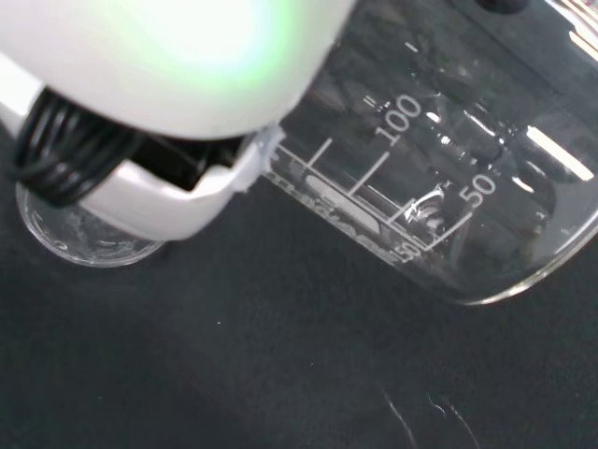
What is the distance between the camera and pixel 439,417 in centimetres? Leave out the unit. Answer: 26.1
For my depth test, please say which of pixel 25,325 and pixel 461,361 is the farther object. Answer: pixel 461,361
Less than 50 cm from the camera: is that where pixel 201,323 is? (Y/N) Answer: Y
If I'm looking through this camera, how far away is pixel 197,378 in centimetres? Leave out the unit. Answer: 22.2
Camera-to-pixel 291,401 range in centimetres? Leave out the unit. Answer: 23.4
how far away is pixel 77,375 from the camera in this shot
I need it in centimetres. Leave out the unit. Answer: 20.5
